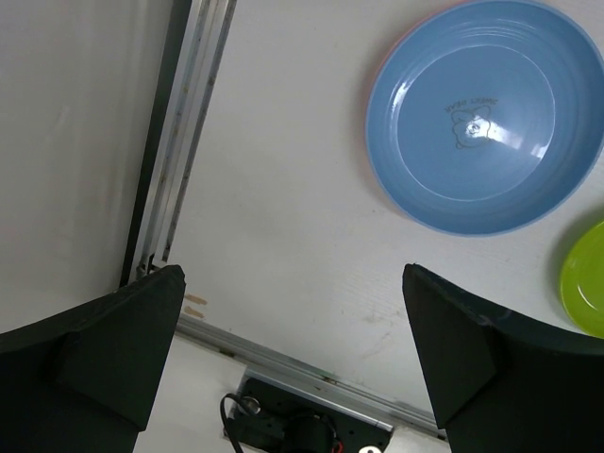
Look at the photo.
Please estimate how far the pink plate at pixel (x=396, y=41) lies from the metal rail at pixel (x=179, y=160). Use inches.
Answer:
Looks like 10.1 inches.
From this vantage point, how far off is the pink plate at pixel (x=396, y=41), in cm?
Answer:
33.4 centimetres, roughly.
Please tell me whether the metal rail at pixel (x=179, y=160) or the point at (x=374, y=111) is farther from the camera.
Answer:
The metal rail at pixel (x=179, y=160) is further away.
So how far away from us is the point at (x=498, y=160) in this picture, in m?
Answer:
Around 0.346 metres.
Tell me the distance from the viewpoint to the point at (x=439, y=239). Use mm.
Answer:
It's about 386 millimetres away.
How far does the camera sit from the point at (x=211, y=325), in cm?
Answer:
Looks like 45.7 centimetres.
